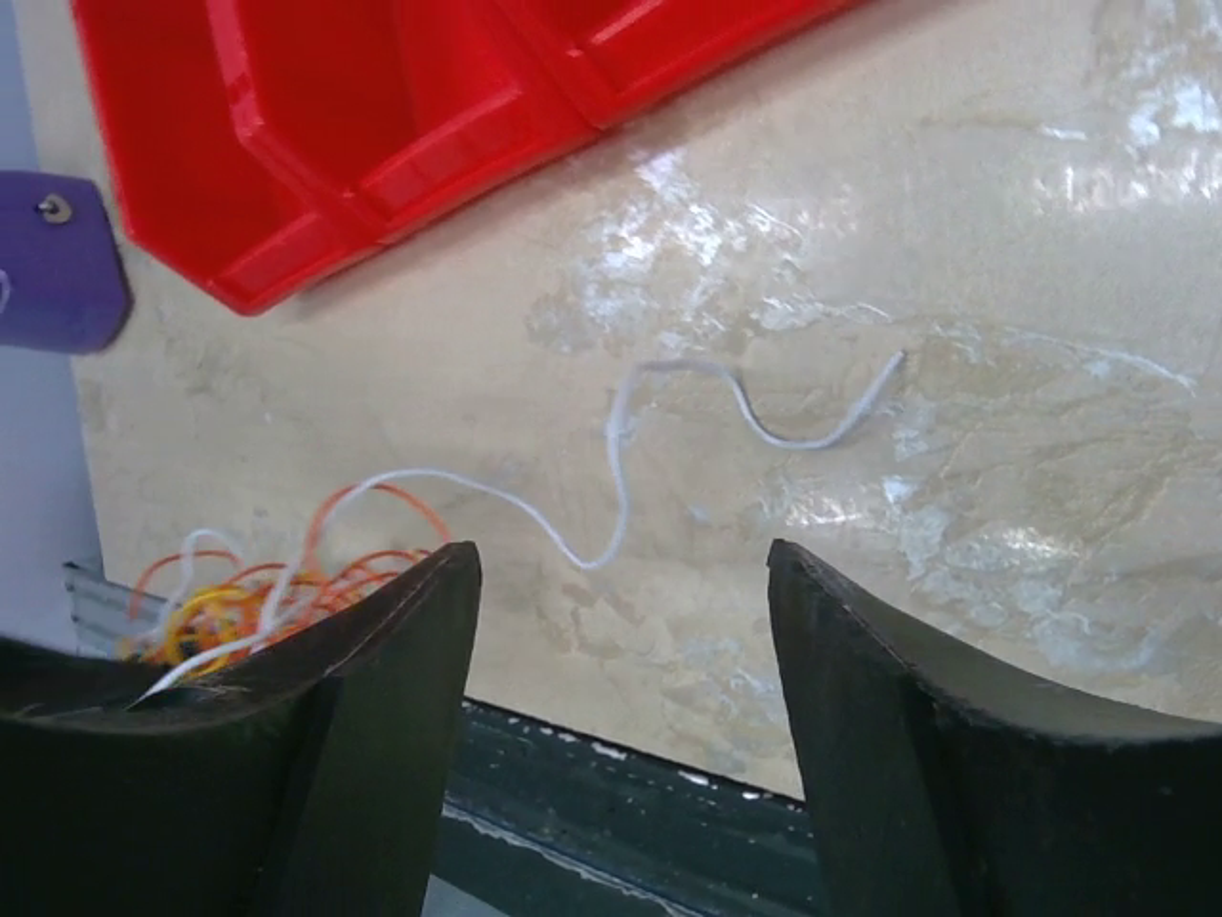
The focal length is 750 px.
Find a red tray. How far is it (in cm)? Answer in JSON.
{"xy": [392, 109], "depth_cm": 32.9}
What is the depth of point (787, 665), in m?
0.13
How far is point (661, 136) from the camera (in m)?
0.28
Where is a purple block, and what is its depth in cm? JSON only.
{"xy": [65, 300], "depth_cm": 50.1}
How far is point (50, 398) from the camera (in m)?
0.65
